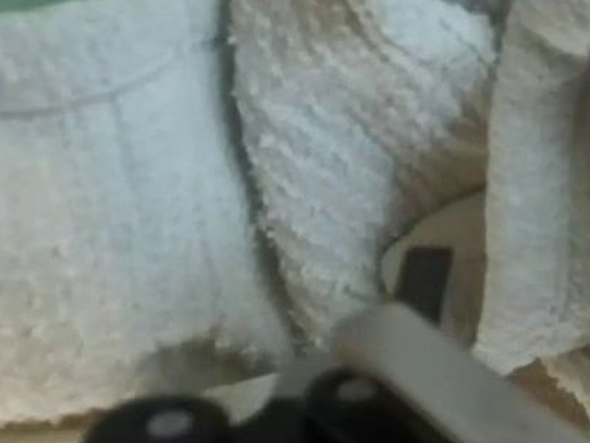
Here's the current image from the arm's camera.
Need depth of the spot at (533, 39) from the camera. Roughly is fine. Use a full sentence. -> The z-distance from the camera to the spot at (533, 39) is 16cm.
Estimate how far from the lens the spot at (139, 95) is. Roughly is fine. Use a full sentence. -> The camera sees the spot at (139, 95) at a depth of 17cm.
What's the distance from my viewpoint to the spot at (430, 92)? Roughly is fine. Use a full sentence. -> The range from the camera to the spot at (430, 92) is 17cm.
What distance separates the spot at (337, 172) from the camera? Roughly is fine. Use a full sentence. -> Looking through the camera, the spot at (337, 172) is about 18cm away.
